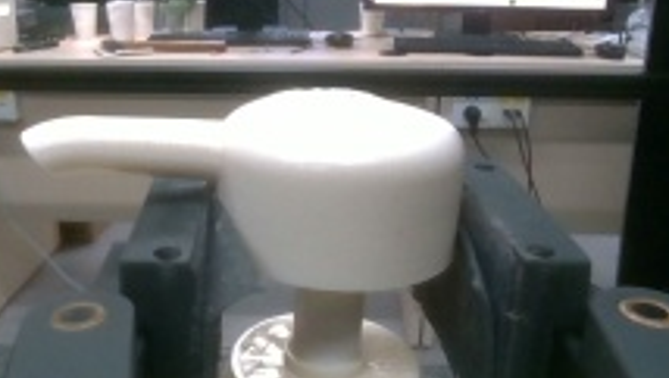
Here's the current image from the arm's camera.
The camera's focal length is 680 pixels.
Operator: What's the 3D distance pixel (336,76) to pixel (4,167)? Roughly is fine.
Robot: 39 inches.
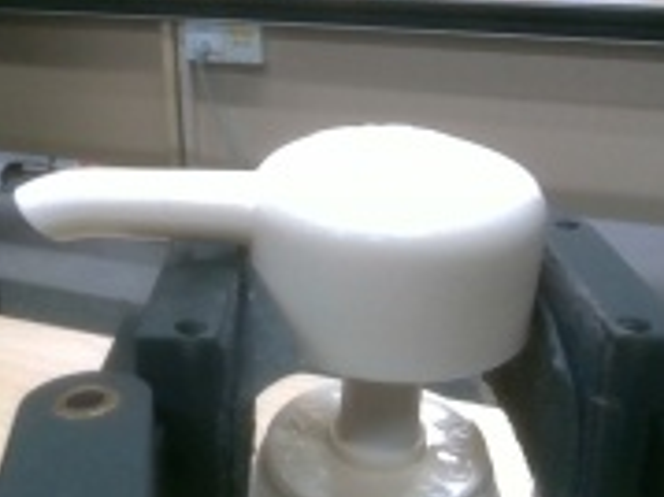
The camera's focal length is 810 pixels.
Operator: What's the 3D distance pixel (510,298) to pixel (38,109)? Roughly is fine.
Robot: 77 inches.
